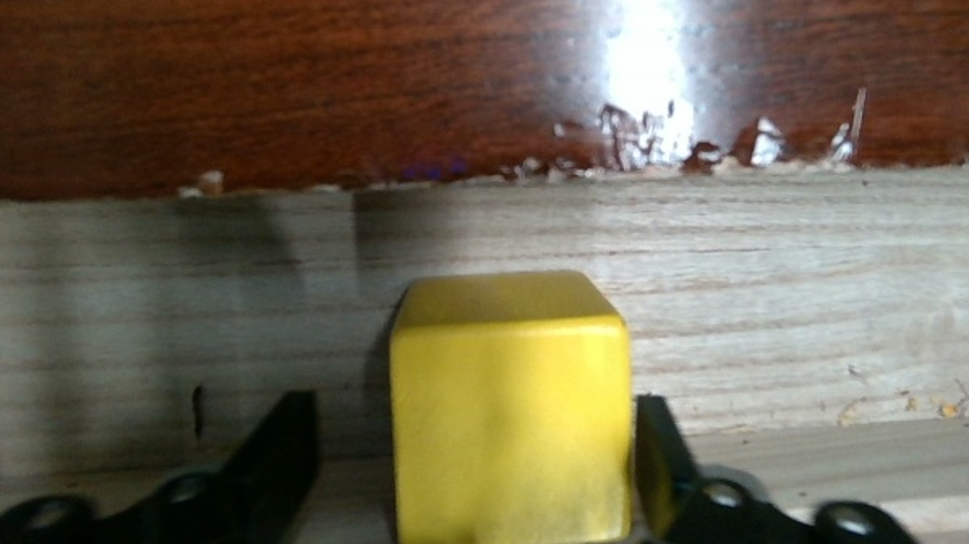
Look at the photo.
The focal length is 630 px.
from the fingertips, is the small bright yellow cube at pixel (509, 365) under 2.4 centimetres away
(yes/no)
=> no
